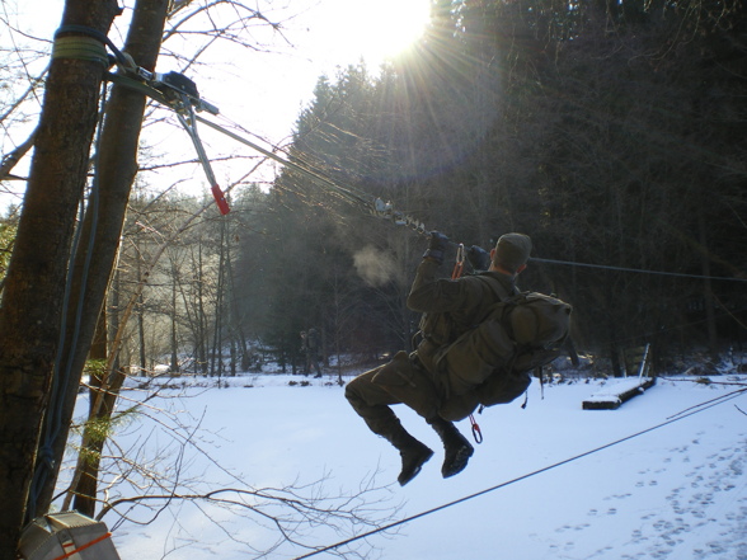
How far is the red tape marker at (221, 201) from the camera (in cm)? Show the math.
Opposite edges: (214, 185), (227, 214)
True size across the view ~ 12.9 cm
Apparent size = sqrt((227 - 214)**2 + (214 - 185)**2) = 32 px
Focal length ~ 590 px
Distance = focal length * true size / apparent size = 590 * 12.9 / 32 = 237.8 cm
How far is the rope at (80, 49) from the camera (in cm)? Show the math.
Opposite edges: (53, 45), (107, 53)
True size across the view ~ 18.1 cm
Apparent size = sqrt((107 - 53)**2 + (53 - 45)**2) = 55 px
Distance = focal length * true size / apparent size = 590 * 18.1 / 55 = 194.2 cm
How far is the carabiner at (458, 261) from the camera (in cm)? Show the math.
Opposite edges: (462, 243), (455, 279)
True size across the view ~ 24.0 cm
Apparent size = sqrt((462 - 455)**2 + (279 - 243)**2) = 37 px
Distance = focal length * true size / apparent size = 590 * 24.0 / 37 = 382.7 cm
